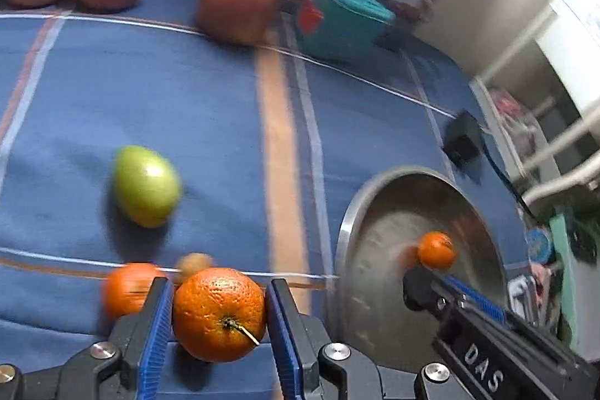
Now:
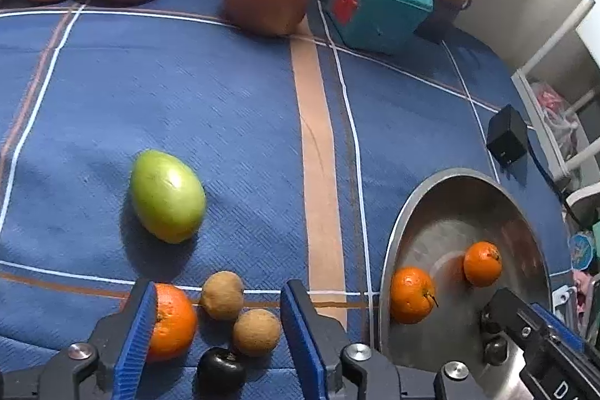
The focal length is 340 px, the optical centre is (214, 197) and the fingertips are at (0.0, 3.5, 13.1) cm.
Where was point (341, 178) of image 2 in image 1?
[302, 174]
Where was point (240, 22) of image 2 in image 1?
[212, 32]
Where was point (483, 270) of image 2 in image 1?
[437, 257]
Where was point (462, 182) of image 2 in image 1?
[415, 179]
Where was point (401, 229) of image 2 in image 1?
[359, 220]
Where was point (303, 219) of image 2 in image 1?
[267, 209]
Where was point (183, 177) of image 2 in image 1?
[163, 170]
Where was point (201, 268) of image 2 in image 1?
[175, 250]
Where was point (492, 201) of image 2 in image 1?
[445, 196]
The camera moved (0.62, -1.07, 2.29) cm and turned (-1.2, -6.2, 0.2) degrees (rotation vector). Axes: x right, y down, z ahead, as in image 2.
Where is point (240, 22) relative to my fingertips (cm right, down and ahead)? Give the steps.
Same point in image 1: (212, 32)
Lens distortion: too large to triangulate
Depth ≈ 26.6 cm
Right of the camera ≈ 2.2 cm
Down from the camera ≈ -15.1 cm
Offset = (right, down, depth) - fingertips = (2.2, -15.1, 26.6) - (0.0, 3.5, 13.1) = (2.2, -18.6, 13.5) cm
Is that point where the fingertips would close? no
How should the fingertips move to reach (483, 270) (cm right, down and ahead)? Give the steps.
Same point in image 1: (437, 257)
Lens distortion: too large to triangulate
Depth ≈ 19.6 cm
Right of the camera ≈ 20.6 cm
Down from the camera ≈ 5.7 cm
Offset = (right, down, depth) - fingertips = (20.6, 5.7, 19.6) - (0.0, 3.5, 13.1) = (20.6, 2.2, 6.5) cm
Is that point where the fingertips would close? no
